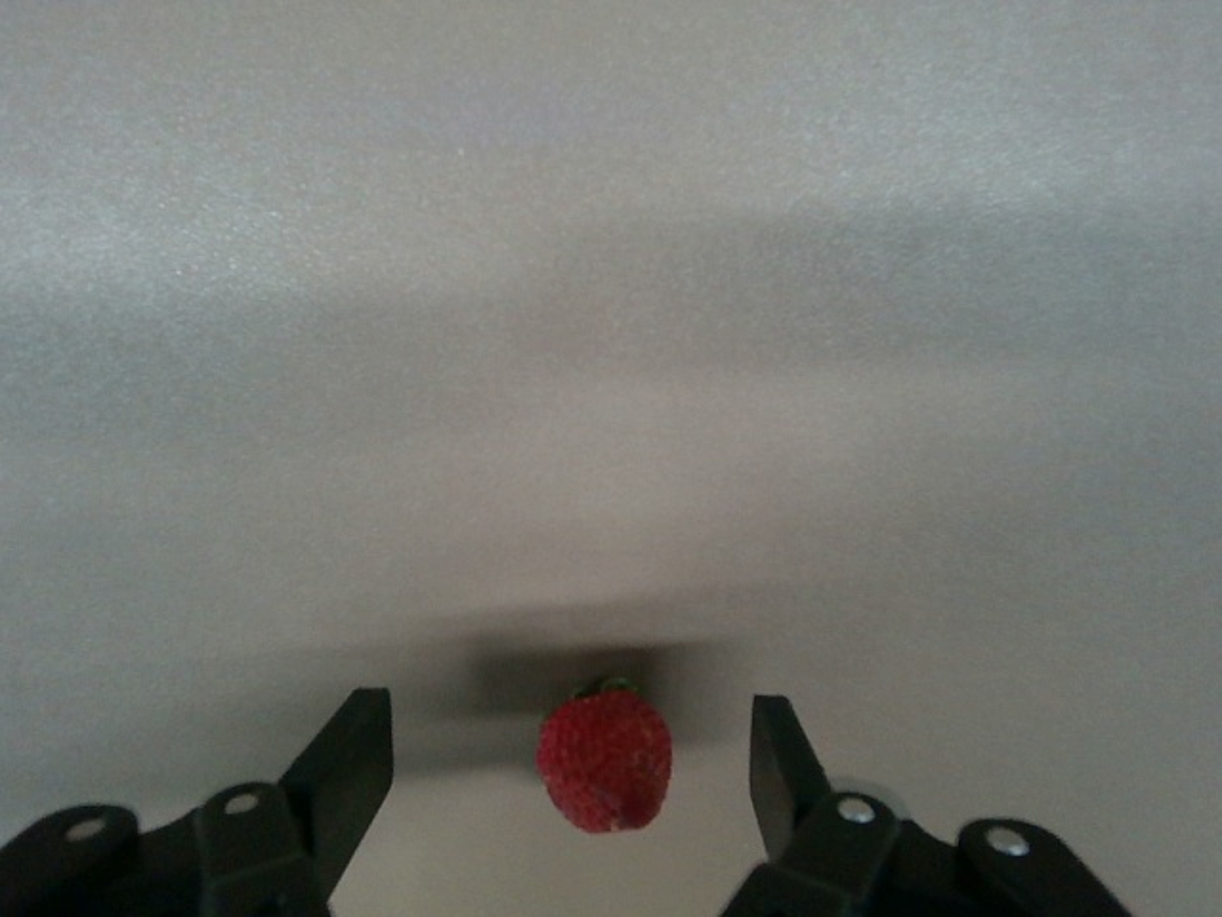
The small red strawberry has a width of 3 centimetres.
